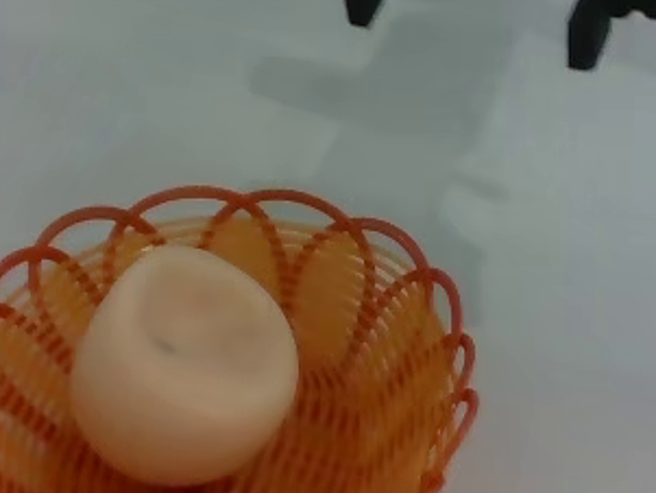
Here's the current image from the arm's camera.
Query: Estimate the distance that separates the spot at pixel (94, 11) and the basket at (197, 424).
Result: 0.352 m.
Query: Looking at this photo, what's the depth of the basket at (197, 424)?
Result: 0.338 m.
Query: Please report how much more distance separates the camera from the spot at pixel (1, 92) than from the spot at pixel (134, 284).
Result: 0.199 m.
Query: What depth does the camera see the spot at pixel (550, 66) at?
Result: 0.665 m.
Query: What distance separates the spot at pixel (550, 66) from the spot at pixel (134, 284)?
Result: 0.362 m.
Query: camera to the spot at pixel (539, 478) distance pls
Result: 0.401 m.
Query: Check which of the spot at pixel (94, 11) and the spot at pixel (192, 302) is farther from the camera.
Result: The spot at pixel (94, 11).
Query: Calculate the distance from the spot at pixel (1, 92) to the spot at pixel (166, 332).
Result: 0.242 m.
